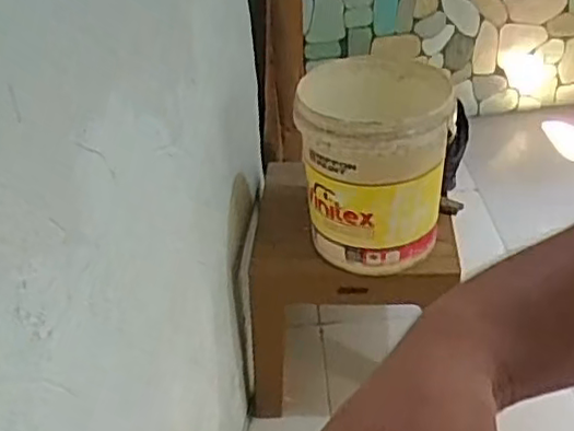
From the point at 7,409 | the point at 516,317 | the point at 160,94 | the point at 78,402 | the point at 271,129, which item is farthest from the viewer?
the point at 271,129

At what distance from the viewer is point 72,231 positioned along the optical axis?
2.419ft

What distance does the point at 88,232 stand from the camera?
0.776m

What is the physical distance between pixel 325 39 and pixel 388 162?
3.947 ft

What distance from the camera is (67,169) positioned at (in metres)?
0.725

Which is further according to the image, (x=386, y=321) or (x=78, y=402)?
(x=386, y=321)

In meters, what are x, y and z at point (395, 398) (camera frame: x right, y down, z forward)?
(0.039, 0.067, 0.260)

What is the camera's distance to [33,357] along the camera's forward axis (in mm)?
664

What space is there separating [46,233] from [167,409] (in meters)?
0.508

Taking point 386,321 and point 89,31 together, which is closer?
point 89,31

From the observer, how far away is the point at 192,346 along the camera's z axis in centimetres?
122.1

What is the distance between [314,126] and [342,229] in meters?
0.240

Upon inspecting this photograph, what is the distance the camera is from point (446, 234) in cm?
157.5

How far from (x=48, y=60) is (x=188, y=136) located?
18.07 inches

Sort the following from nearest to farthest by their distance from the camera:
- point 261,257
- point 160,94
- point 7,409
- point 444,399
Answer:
1. point 444,399
2. point 7,409
3. point 160,94
4. point 261,257

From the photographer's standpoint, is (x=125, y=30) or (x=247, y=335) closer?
(x=125, y=30)

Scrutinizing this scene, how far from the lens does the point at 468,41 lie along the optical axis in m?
2.623

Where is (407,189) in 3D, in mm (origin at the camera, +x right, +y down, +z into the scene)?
(226, -48, 1340)

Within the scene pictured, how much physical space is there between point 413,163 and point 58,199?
759 millimetres

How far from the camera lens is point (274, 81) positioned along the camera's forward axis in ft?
6.032

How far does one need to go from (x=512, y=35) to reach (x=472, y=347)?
2.597 meters

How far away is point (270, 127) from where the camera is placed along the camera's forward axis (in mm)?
1882

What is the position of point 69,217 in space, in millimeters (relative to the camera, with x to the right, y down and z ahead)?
(-226, 2, 732)
